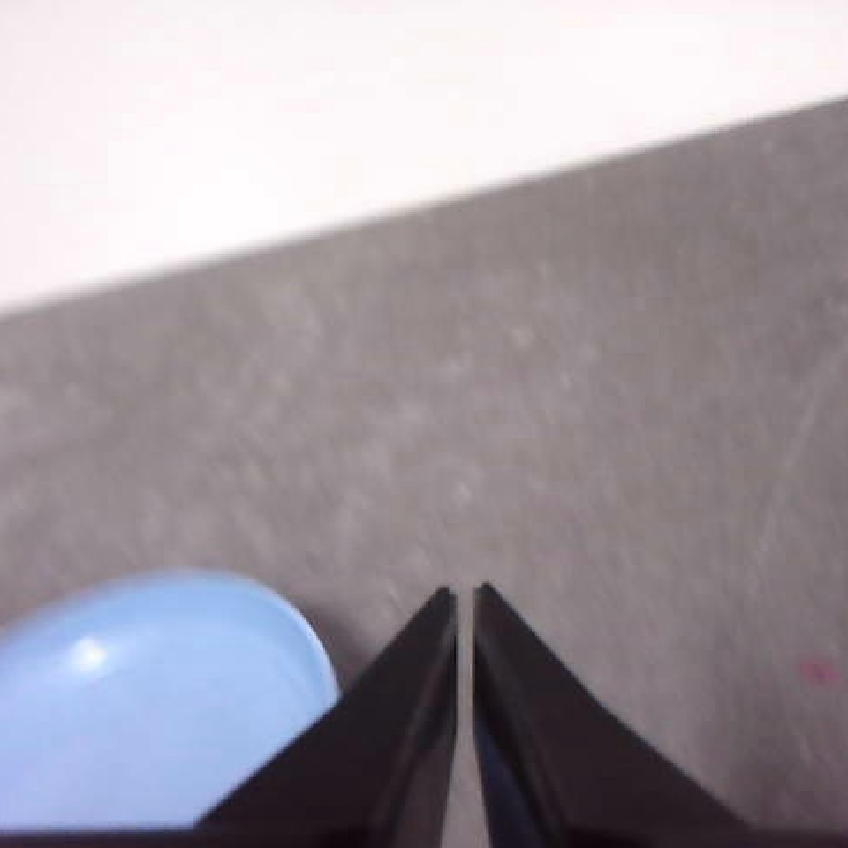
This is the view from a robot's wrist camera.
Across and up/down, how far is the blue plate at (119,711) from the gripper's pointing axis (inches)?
5.2 left / 5.6 down
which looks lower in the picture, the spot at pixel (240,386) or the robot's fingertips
the robot's fingertips
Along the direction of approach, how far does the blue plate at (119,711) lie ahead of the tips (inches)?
5.6
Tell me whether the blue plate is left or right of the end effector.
left
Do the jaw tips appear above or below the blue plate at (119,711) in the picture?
above
